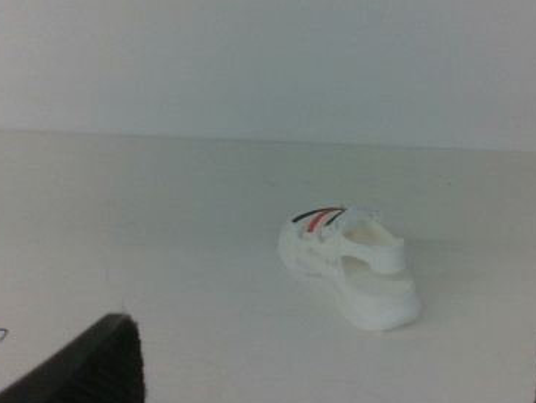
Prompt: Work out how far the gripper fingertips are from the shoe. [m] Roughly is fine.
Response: roughly 0.29 meters

